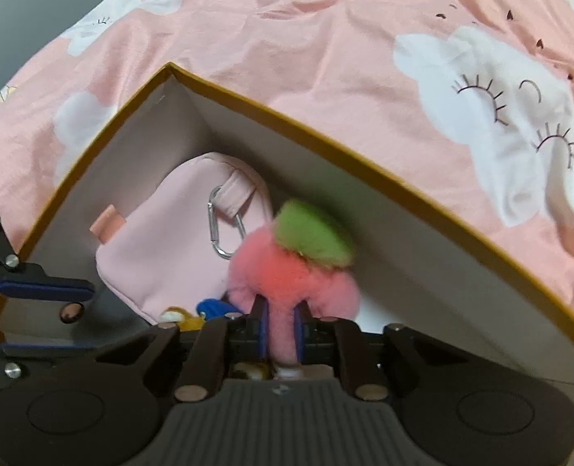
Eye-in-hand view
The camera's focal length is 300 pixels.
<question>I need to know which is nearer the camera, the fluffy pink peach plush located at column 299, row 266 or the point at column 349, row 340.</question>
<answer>the point at column 349, row 340</answer>
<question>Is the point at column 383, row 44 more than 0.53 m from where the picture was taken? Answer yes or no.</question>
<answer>no</answer>
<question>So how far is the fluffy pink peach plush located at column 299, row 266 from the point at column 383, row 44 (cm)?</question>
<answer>The distance is about 22.2 cm.</answer>
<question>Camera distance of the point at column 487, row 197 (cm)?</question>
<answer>19.7 cm.</answer>
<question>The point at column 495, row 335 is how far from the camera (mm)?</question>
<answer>Its depth is about 147 mm.</answer>
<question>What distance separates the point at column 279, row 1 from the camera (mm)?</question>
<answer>Estimated at 286 mm.</answer>
